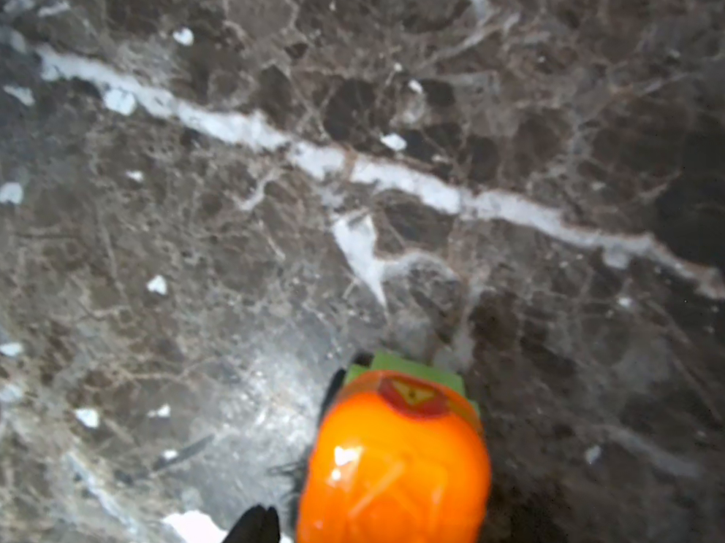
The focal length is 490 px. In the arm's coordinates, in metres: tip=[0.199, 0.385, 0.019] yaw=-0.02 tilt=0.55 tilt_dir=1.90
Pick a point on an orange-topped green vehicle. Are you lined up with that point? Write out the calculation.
Orange-topped green vehicle: at (394, 508)
Spot straight below the gripper: (388, 525)
Offset right in the image ≈ 0.008 m
Offset up in the image ≈ 0.017 m
Image right, in the arm's axes = (cos(yaw), sin(yaw)) = (cos(-0.02), sin(-0.02)) = (1.000, -0.020)
Image up, in the arm's axes = (-sin(yaw), cos(yaw)) = (0.020, 1.000)
Move = offset right × image right + offset up × image up = 0.008 × (1.000, -0.020) + 0.017 × (0.020, 1.000) = (0.008, 0.017) m
New position = tip + move = (0.199, 0.385) + (0.008, 0.017) = (0.207, 0.402) m
Length of the move = √(0.008² + 0.017²) = 0.019 m
Lined up (within 0.02 m)? 0.019 < 0.02, so yes
